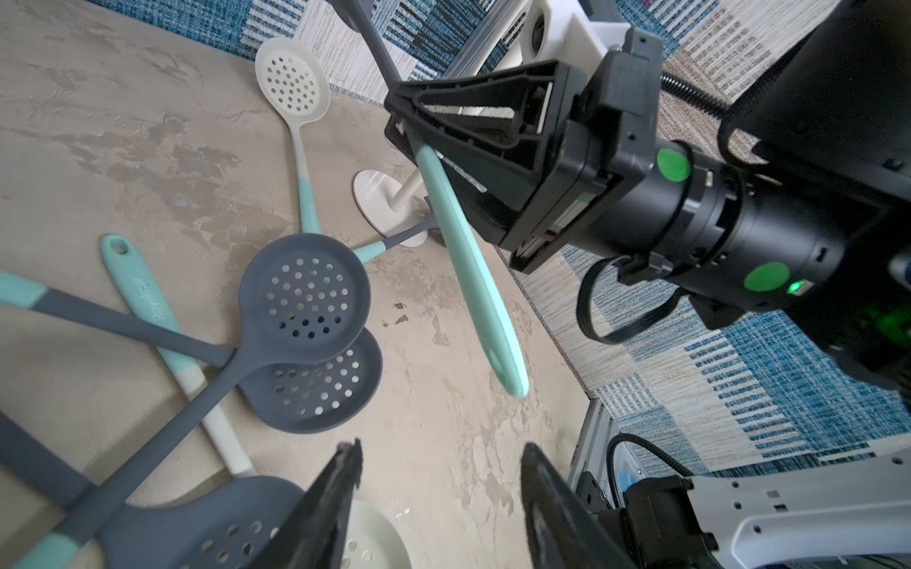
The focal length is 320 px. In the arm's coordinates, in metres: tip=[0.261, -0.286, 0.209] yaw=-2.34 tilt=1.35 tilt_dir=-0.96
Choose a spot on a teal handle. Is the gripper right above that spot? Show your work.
Teal handle: at (125, 261)
Going straight down, the gripper lands at: (249, 545)
Error right in the image ≈ -0.140 m
Error up in the image ≈ 0.135 m
Image right, in the arm's axes = (cos(yaw), sin(yaw)) = (cos(-2.34), sin(-2.34)) = (-0.696, -0.718)
Image up, in the arm's axes = (-sin(yaw), cos(yaw)) = (0.718, -0.696)
Move = error right * image right + error up * image up = -0.140 * (-0.696, -0.718) + 0.135 * (0.718, -0.696) = (0.194, 0.007) m
Goal = tip + move = (0.261, -0.286) + (0.194, 0.007) = (0.455, -0.279) m
Length of the move = sqrt(0.194^2 + 0.007^2) = 0.194 m
Lined up (within 0.02 m)? 0.194 >= 0.02, so no
